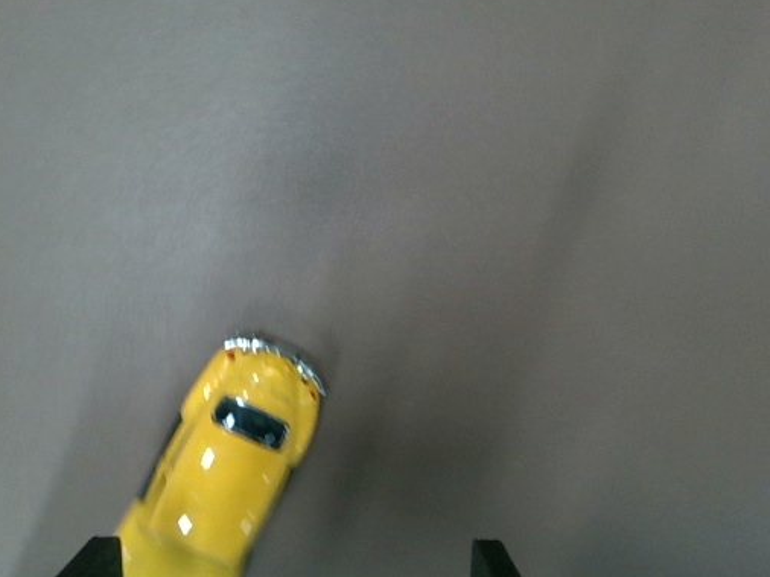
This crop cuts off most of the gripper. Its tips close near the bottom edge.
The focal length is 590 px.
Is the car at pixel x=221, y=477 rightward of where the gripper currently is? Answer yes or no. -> no
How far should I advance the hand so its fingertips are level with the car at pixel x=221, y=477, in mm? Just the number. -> 15
